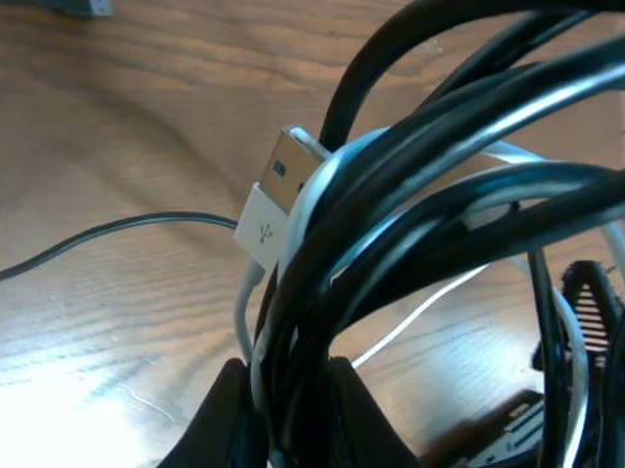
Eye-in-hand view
[request] camera distance: the spot at pixel (197, 112) less than the spot at pixel (37, 346)? (yes/no)
[reply] No
[request] How far back from the lens is the spot at pixel (76, 414)? (in centimeters) Digits only.
[reply] 25.7
[request] What depth would a depth sensor at the camera report for the spot at pixel (315, 64)? (in centimeters) Digits only.
[reply] 36.7
[request] How much distance separates the camera from the spot at pixel (158, 438)? (in centimeters) Digits only.
[reply] 28.7
[request] What depth would a depth sensor at the camera report for the spot at pixel (516, 345)? (in centimeters) Digits only.
[reply] 55.0
